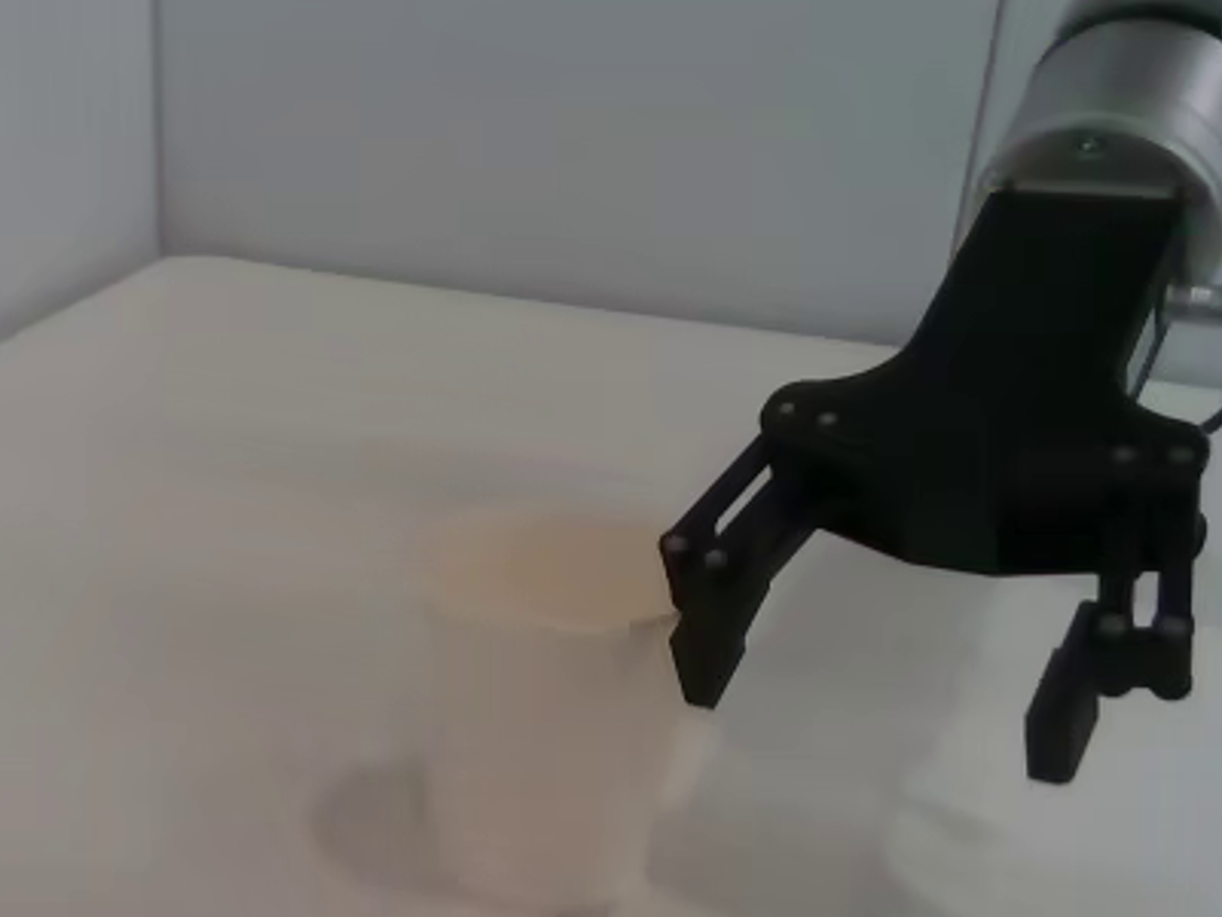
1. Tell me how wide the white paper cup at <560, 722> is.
5.6 cm wide.
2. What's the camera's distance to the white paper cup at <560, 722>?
Roughly 40.8 cm from the viewpoint.
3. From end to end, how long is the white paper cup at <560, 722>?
About 9.4 cm, I think.
